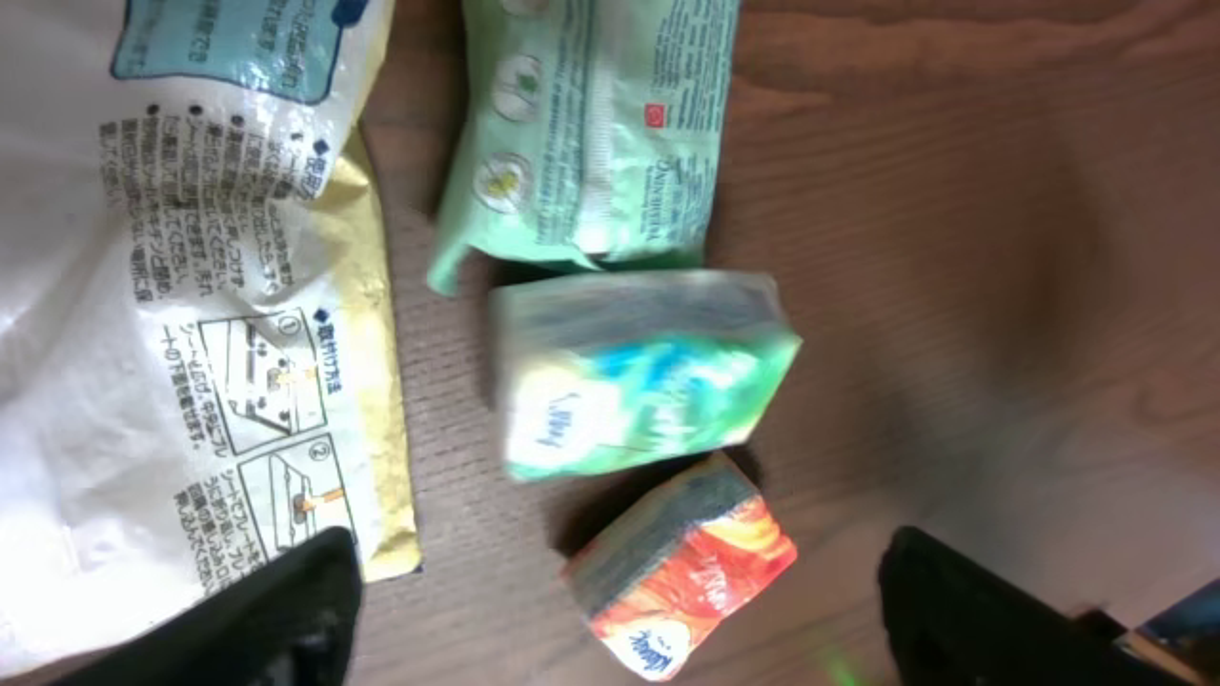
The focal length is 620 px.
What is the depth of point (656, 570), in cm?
19.5
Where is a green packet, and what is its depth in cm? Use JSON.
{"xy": [582, 174], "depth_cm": 13.2}
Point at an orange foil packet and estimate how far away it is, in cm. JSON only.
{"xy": [689, 555], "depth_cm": 19.6}
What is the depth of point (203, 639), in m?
0.061
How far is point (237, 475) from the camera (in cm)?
12.5
